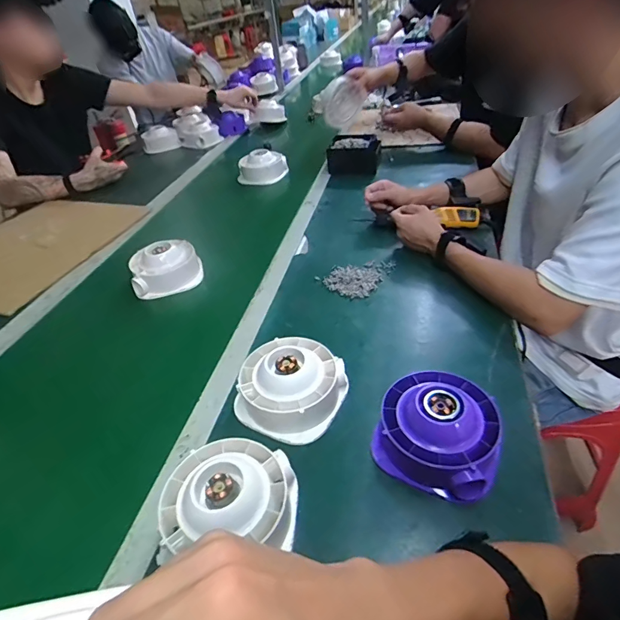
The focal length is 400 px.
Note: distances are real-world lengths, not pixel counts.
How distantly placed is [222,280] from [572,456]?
1074 mm

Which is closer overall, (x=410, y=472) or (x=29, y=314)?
(x=410, y=472)

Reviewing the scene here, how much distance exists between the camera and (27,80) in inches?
48.99

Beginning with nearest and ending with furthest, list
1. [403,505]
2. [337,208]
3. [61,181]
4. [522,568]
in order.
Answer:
[522,568] → [403,505] → [337,208] → [61,181]

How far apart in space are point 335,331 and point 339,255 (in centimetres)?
22.3

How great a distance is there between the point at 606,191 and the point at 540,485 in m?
0.362

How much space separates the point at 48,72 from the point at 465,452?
161.2 centimetres

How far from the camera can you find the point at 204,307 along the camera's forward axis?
3.122ft

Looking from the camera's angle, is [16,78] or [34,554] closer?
[34,554]

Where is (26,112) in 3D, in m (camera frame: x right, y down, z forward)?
(-0.887, -0.618, 1.260)

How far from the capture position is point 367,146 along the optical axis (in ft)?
3.595

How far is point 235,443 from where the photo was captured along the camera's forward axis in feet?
1.490

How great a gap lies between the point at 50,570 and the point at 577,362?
103.3cm

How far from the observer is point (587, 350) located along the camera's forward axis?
70.5 centimetres

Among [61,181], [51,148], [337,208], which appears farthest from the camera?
[51,148]

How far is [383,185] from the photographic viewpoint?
2.844ft

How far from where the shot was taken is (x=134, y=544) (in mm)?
424

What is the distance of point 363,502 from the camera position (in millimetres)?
441

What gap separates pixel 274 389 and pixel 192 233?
0.646 meters

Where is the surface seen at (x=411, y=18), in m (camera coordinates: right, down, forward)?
(0.539, -1.547, 2.141)

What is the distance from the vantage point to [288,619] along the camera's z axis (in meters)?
0.139

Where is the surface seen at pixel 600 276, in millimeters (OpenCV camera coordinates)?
(379, -43, 525)

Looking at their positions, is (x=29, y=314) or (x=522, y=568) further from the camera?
(x=29, y=314)
